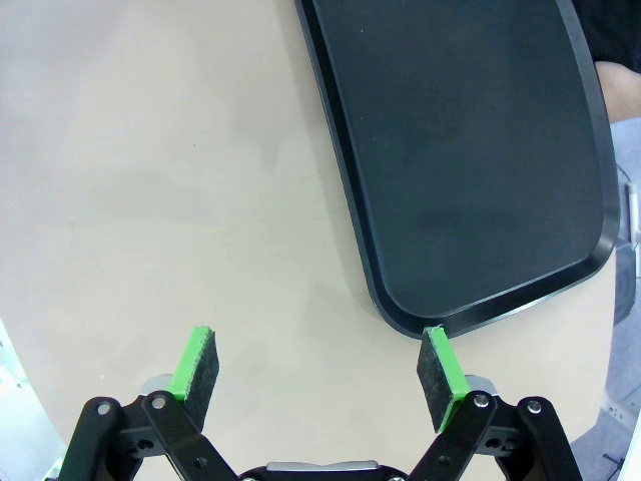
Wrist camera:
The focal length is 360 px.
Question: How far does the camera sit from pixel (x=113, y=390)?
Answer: 25.7 cm

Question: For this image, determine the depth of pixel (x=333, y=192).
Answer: 24.8 cm

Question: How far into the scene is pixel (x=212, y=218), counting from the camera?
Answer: 24.3 cm

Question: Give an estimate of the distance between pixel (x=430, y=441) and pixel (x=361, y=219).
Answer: 22.3 cm

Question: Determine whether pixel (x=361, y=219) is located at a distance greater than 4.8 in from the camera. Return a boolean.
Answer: true

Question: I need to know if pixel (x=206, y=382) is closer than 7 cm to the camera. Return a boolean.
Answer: false

